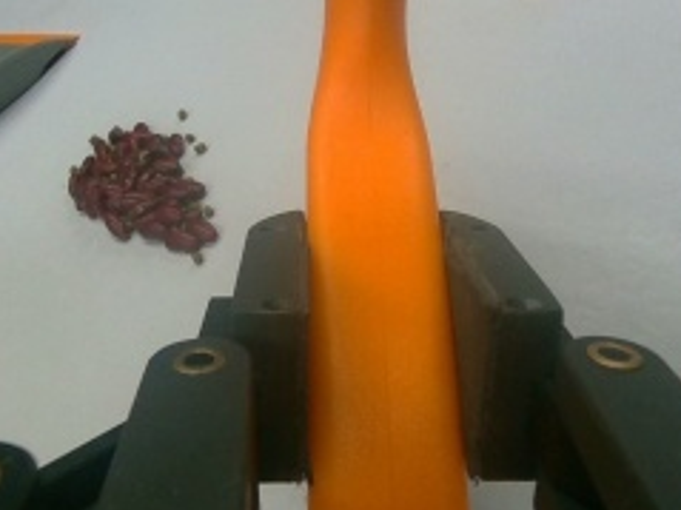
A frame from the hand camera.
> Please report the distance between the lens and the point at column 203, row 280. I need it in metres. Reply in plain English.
From the lens, the point at column 203, row 280 is about 0.238 m away.
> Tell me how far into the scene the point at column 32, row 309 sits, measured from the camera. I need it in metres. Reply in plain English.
The point at column 32, row 309 appears at a camera distance of 0.263 m.
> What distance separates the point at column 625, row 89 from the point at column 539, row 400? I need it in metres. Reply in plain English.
Straight-line distance, the point at column 625, row 89 to the point at column 539, row 400: 0.179 m.
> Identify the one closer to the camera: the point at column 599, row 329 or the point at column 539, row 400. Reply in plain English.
Weighing the point at column 599, row 329 against the point at column 539, row 400 for camera distance, the nearer is the point at column 539, row 400.
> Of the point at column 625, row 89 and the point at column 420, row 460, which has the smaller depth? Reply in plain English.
Looking at the point at column 625, row 89 and the point at column 420, row 460, what sits nearer the lens is the point at column 420, row 460.
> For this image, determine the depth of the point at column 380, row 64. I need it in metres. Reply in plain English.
The camera is separated from the point at column 380, row 64 by 0.089 m.
